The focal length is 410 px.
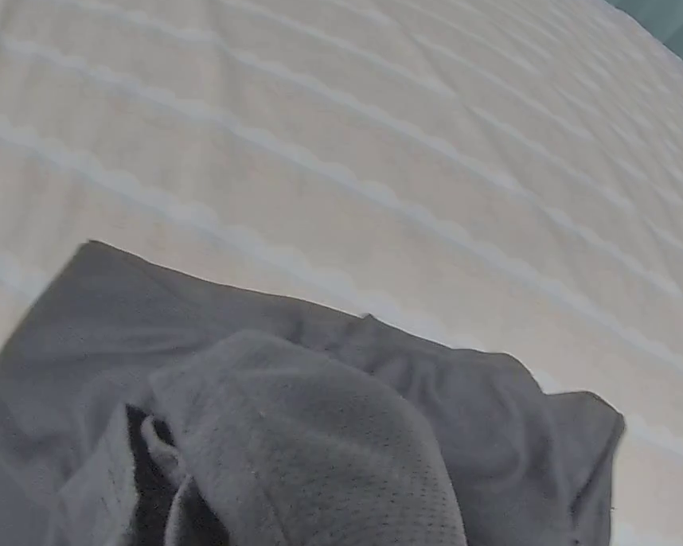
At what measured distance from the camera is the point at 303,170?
26.9 cm

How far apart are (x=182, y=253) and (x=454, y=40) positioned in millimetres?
378

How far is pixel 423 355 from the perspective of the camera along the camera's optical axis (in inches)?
7.92

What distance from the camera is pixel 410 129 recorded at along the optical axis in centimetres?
31.7

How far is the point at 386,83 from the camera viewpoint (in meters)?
0.341

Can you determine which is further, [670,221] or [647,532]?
[670,221]

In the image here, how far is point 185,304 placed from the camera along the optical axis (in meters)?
0.182

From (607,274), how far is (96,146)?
0.380 meters

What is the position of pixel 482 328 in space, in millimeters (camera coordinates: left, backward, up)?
(-85, -240, -32)

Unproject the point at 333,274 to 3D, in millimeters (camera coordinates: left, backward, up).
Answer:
(5, -235, -1)

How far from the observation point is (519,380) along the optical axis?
0.678 ft

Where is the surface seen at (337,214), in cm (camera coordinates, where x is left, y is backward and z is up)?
(0.3, -25.8, 3.6)

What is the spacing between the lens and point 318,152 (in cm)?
28.0

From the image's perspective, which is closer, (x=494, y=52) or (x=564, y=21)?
(x=494, y=52)

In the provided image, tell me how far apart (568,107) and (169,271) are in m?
0.445

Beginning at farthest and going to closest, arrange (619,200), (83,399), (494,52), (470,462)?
(494,52) > (619,200) > (470,462) > (83,399)

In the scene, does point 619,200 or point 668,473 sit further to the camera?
point 619,200

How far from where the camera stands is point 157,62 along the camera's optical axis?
0.294 metres

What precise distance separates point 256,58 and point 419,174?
162 mm

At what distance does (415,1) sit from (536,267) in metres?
0.368

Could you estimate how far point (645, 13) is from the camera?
103.7 cm

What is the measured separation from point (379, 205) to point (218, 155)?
0.107m

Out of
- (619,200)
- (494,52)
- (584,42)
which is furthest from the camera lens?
(584,42)
